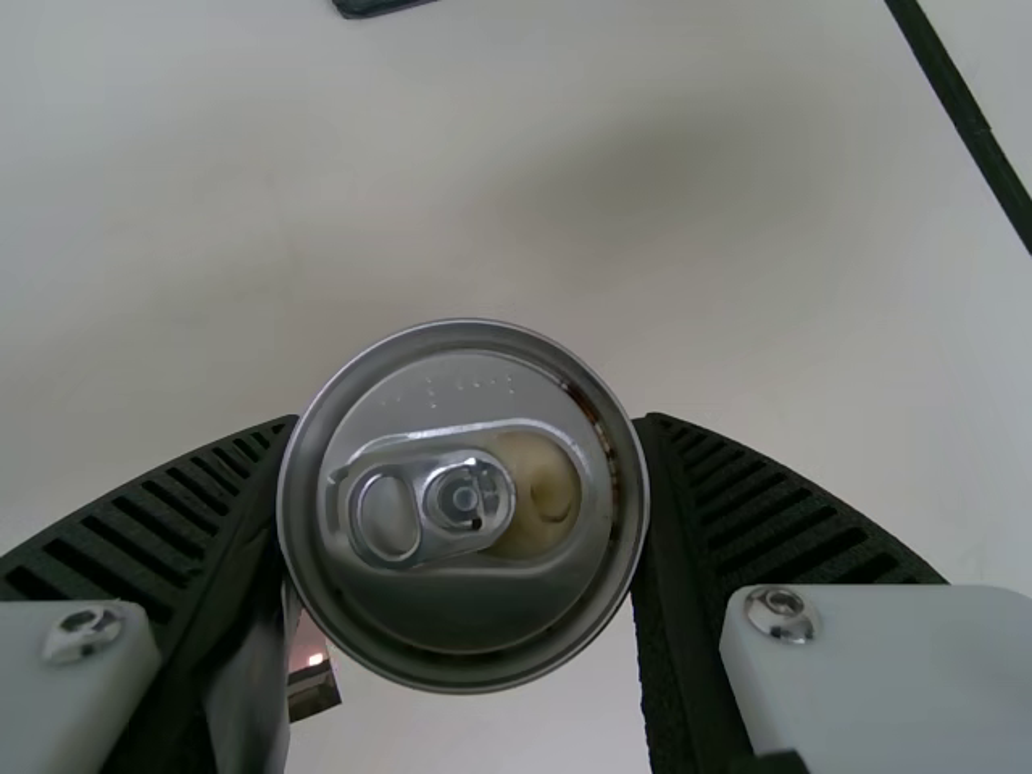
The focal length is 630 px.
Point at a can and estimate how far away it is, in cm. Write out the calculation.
Location: (463, 500)
Opposite edges: (462, 320), (462, 692)
Size in the image = 692 - 320 = 372 px
True size ≈ 6.1 cm
Depth = focal length · true size / size in the image = 630 · 6.1 / 372 = 10.3 cm
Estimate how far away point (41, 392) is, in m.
0.276
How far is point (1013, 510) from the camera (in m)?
0.293
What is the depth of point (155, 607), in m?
0.077
